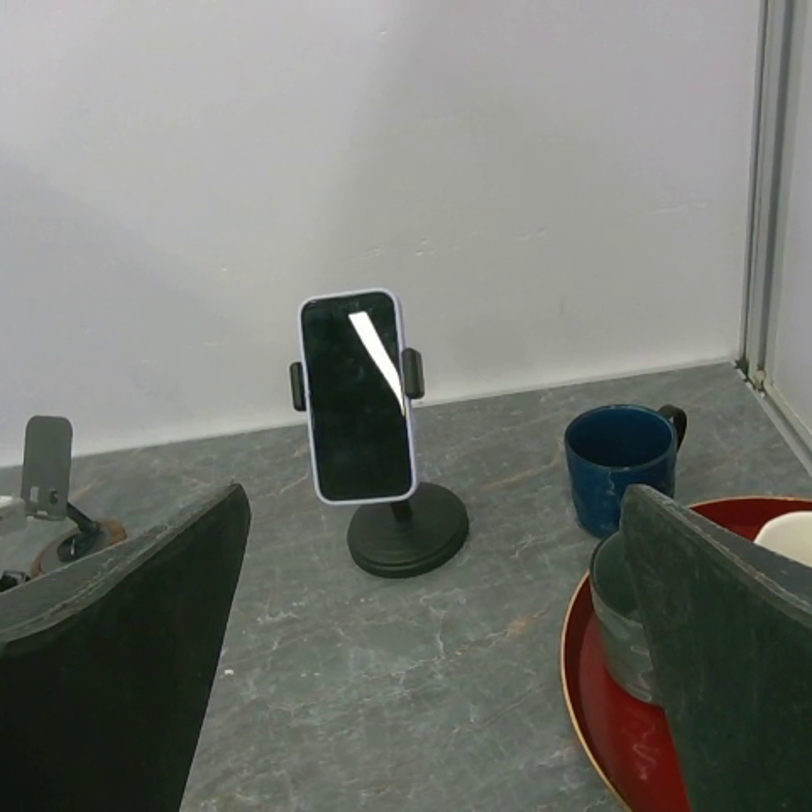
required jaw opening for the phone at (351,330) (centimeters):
7.2
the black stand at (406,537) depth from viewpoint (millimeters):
585
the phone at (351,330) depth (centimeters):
46.3
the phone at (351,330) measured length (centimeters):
14.9
